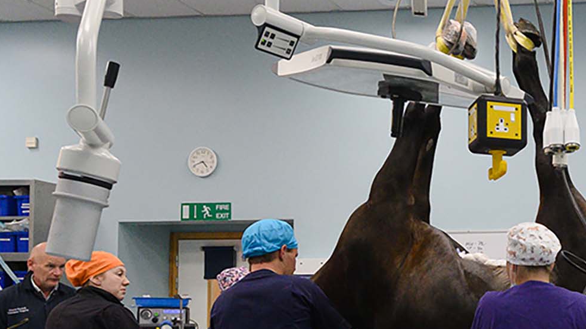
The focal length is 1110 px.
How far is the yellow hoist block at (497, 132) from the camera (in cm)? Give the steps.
Endpoints: (496, 95), (496, 180)
Actual size ~ 25.2 cm
Size in the image = 180 - 95 = 85 px
Distance from the camera = focal length * actual size / size in the image = 1110 * 25.2 / 85 = 329.1 cm
